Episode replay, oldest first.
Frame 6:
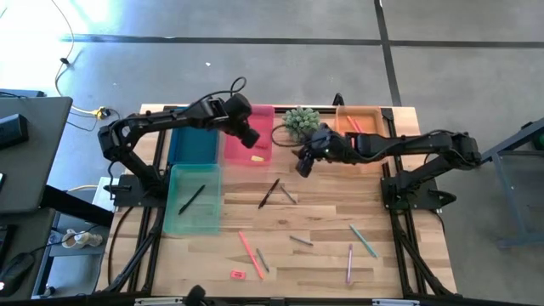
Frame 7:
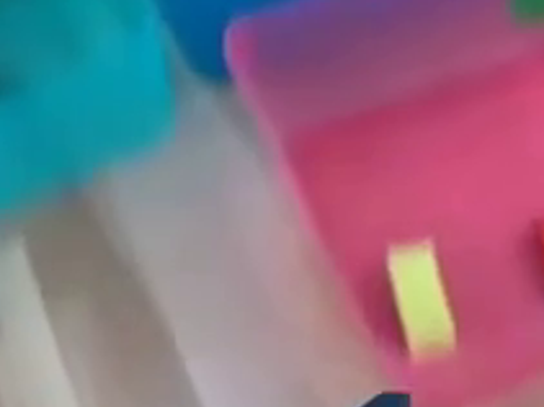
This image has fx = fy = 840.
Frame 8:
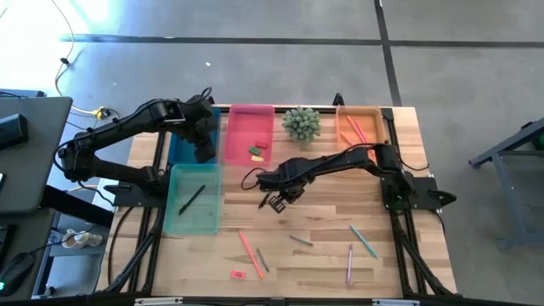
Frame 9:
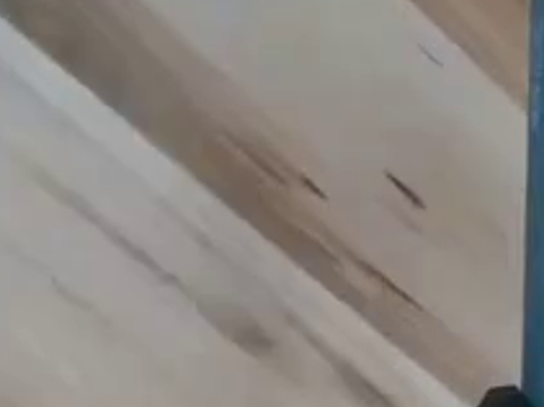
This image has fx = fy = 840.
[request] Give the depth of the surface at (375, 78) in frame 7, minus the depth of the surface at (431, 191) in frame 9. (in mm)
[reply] 290 millimeters.
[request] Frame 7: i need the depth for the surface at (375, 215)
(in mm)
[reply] 385 millimeters.
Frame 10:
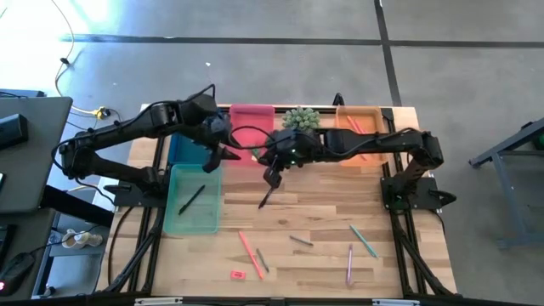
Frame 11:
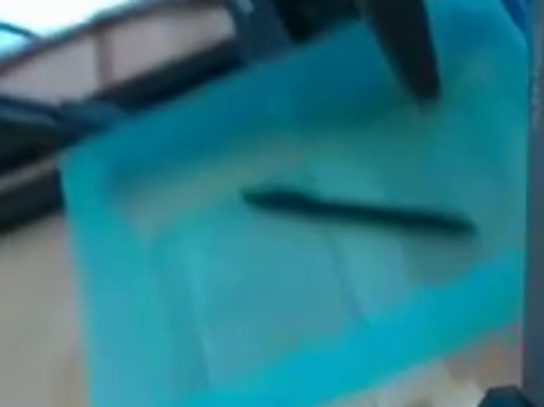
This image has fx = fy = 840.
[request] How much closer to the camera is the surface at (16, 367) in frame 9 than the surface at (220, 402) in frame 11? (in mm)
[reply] 224 millimeters.
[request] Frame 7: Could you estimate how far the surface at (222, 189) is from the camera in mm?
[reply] 412 millimeters.
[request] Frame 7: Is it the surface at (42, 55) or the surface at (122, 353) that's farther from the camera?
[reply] The surface at (42, 55).
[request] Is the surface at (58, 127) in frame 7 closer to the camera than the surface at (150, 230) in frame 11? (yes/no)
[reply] Yes.
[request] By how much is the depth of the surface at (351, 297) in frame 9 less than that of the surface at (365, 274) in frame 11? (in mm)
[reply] 316 millimeters.
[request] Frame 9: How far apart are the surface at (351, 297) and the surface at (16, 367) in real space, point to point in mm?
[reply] 61 millimeters.
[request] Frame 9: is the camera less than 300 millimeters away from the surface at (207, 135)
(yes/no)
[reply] Yes.
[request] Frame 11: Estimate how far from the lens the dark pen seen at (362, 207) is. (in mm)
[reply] 480 millimeters.
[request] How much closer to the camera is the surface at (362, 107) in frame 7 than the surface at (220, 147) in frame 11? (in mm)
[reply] 107 millimeters.
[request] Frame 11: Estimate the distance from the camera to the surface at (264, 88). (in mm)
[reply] 510 millimeters.
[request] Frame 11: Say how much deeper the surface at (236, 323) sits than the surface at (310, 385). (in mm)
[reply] 81 millimeters.
